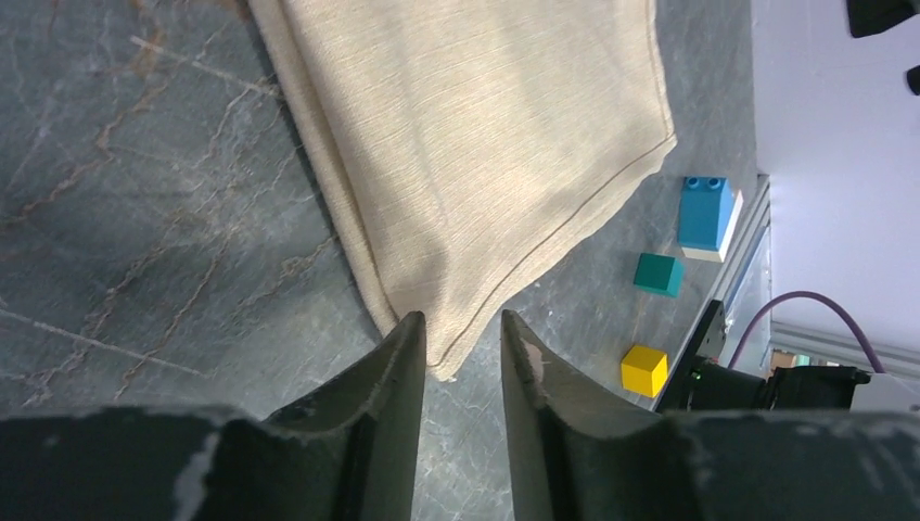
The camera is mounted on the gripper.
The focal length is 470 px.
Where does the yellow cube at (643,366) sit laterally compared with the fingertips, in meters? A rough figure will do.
Right by 0.13m
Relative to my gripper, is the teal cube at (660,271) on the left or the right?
Right
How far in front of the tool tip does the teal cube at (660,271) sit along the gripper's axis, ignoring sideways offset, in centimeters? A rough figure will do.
13cm
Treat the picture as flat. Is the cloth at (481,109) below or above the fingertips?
Above
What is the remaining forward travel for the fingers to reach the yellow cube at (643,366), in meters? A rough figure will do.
0.08m
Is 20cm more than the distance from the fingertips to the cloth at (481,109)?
Yes
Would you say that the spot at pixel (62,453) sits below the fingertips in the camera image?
Yes
